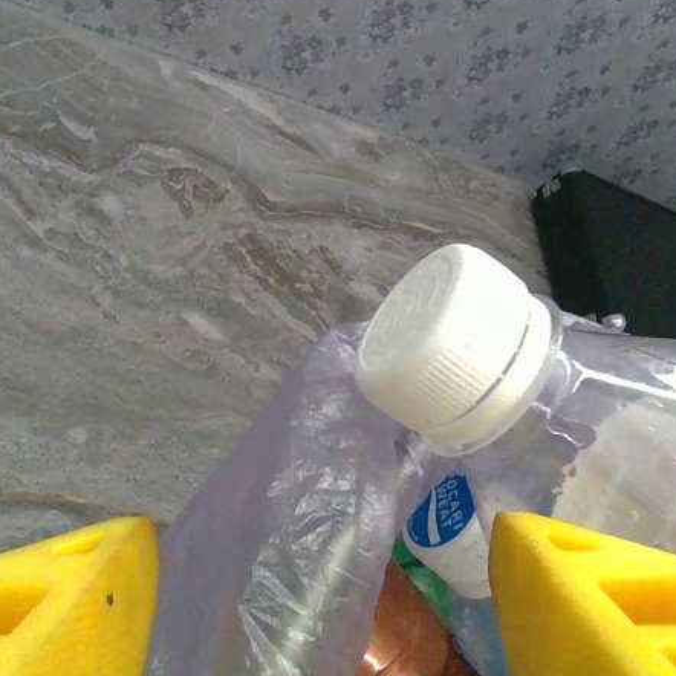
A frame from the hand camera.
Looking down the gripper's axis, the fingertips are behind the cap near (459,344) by 4.4 centimetres.
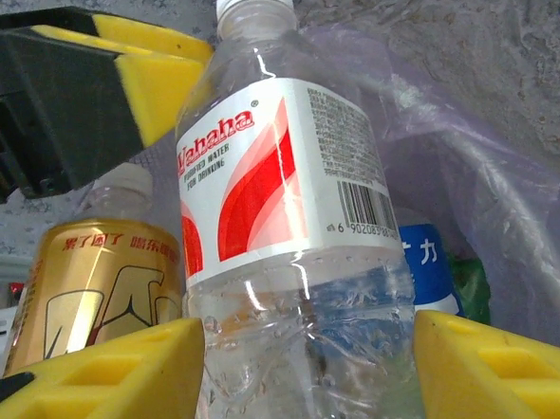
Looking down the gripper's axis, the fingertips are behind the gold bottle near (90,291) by 4.9 centimetres.
